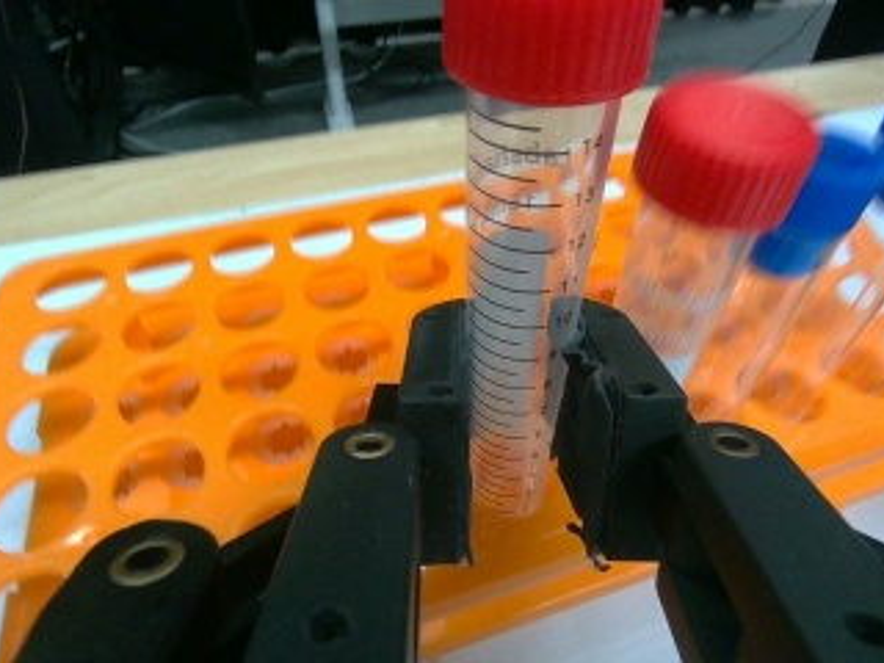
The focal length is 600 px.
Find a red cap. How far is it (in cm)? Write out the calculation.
Pixel: (727, 145)
Endpoints: (647, 124), (803, 181)
Size in pixels = sqrt((803 - 647)**2 + (181 - 124)**2) = 166 px
Real size ~ 1.9 cm
Depth = focal length * real size / size in pixels = 600 * 1.9 / 166 = 6.9 cm
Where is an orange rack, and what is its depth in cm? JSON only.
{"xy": [183, 352], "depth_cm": 14.4}
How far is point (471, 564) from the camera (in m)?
0.10
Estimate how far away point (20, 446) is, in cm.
13.0
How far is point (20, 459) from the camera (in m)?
0.12
